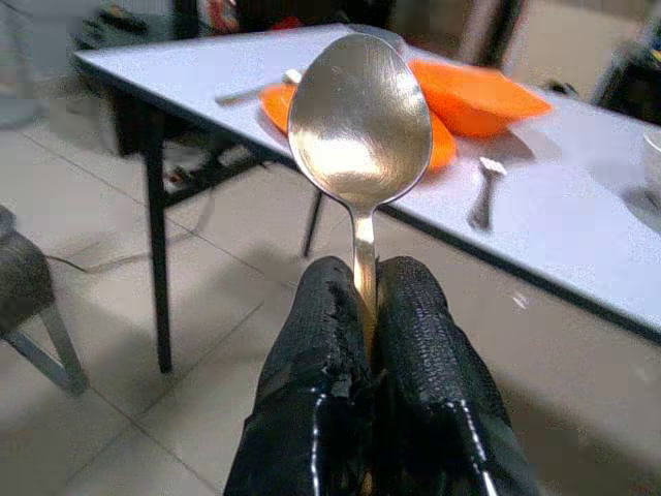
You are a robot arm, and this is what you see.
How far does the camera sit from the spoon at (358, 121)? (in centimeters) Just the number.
12.2

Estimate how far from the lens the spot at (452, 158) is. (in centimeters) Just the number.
47.1

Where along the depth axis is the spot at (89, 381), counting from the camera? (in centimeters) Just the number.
89.4

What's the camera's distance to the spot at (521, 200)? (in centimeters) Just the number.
42.4

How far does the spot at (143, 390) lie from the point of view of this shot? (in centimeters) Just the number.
90.1

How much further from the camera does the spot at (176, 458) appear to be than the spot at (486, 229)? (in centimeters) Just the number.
45.6

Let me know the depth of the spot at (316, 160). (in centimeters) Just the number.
11.9

